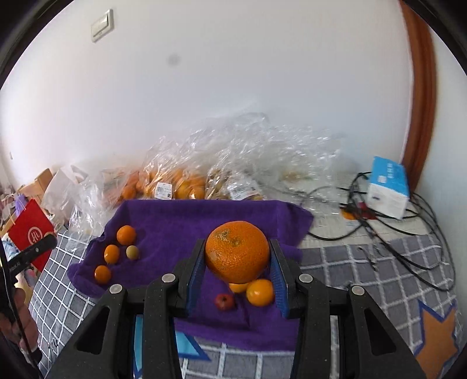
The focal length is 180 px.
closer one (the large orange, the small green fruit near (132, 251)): the large orange
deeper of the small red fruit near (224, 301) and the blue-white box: the blue-white box
